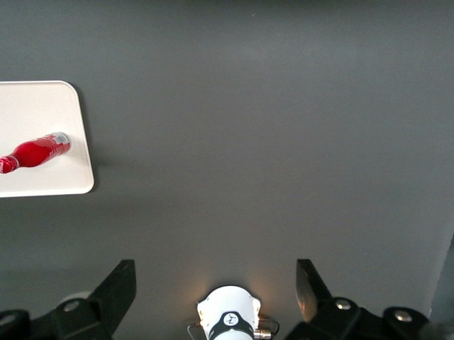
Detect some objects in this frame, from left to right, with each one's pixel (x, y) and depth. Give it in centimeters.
- white tray: [29, 110], 60.7 cm
- red bottle: [35, 152], 51.6 cm

